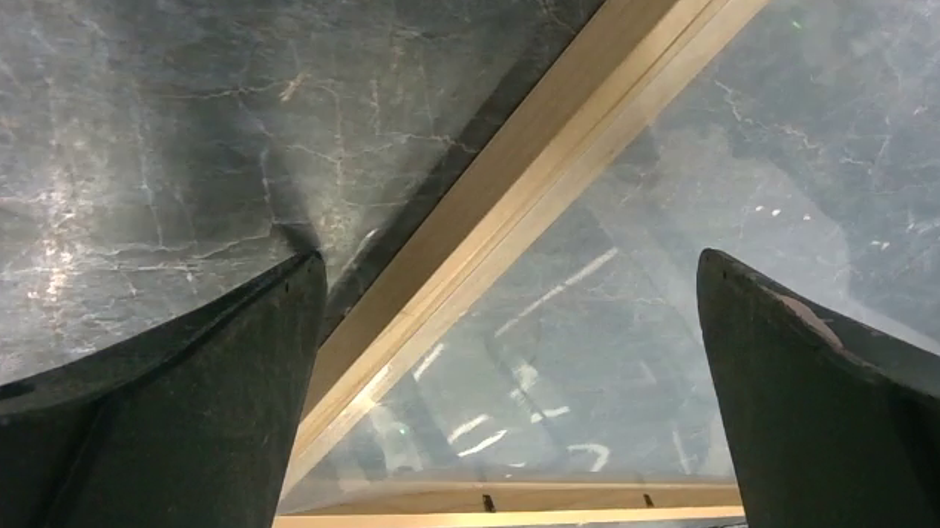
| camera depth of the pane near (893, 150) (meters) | 0.177 |
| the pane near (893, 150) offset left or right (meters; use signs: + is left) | -0.106 |
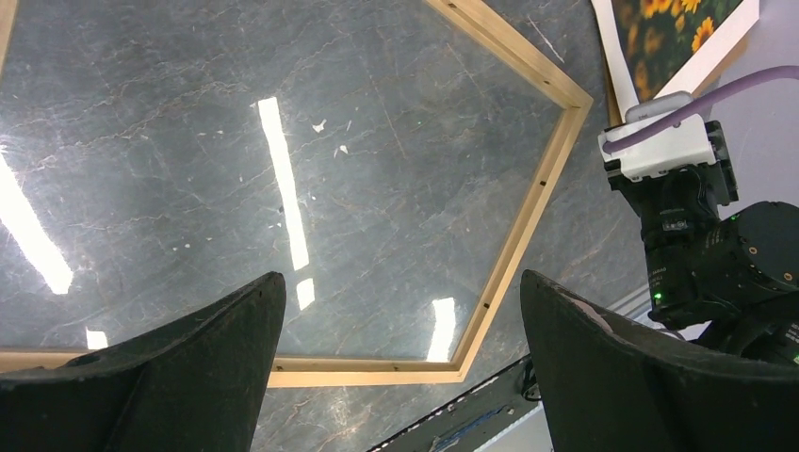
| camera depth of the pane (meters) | 0.286 |
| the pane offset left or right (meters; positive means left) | +0.063 |
